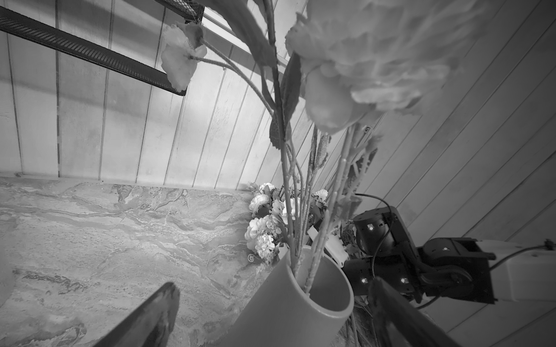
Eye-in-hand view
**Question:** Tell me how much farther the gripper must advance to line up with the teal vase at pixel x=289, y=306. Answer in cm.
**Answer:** 3.8 centimetres.

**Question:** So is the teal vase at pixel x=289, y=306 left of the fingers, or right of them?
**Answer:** Right.

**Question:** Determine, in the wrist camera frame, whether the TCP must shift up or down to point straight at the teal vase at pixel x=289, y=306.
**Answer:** Down.

